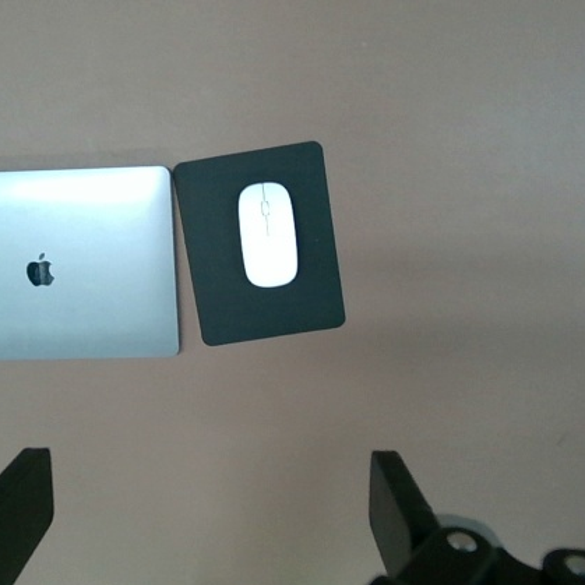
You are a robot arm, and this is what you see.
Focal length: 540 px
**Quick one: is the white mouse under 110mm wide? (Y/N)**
Y

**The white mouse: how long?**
112mm

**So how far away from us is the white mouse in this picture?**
577mm

